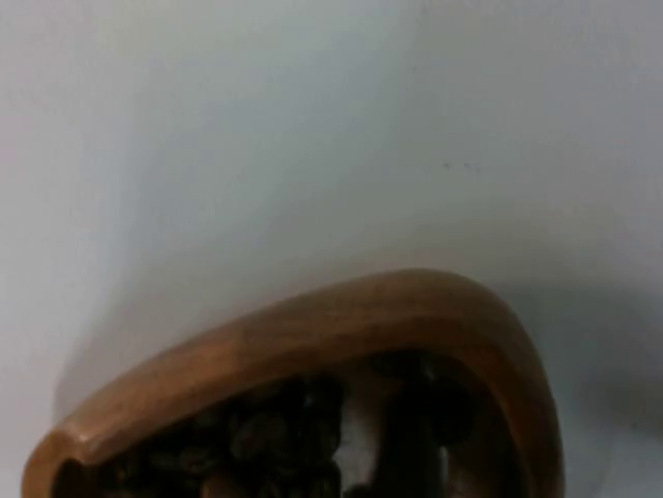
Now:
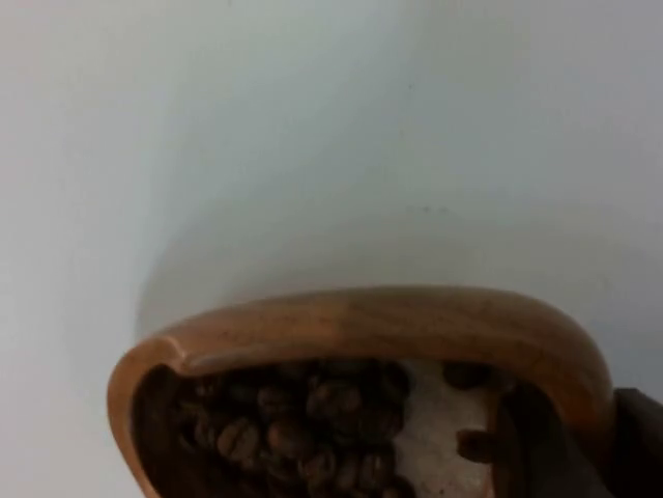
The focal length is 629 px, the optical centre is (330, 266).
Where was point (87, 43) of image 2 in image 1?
out of view
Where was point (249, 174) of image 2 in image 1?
[212, 121]
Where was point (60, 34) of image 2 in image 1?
out of view
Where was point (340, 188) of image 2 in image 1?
[329, 135]
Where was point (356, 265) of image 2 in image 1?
[353, 232]
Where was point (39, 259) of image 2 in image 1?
out of view
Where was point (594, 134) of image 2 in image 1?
[652, 54]
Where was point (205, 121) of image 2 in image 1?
[153, 54]
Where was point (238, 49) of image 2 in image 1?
out of view
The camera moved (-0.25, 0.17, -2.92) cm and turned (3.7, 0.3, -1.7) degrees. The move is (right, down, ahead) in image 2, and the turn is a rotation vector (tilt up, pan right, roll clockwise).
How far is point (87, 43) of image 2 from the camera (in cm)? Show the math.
Same point in image 1: out of view, so can't triangulate
Depth ≈ 14.0 cm
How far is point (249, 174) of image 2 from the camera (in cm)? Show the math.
Same point in image 1: (212, 121)
Lens distortion: small
With the camera's turn undone = (212, 121) rotated by (-3.7, -0.3, 1.7) degrees = (214, 160)
Parallax in x = 214 - 249 = -35 px
Pixels from centre = 214 - 330 = -116 px
Depth = (focal length · move right - pixels from centre · move ahead) / parallax = (629 · (-0.25) - (-116) · (-2.92)) / (-35) = (-157.25 - 338.72) / (-35) = -495.97 / (-35) = 14.2 cm
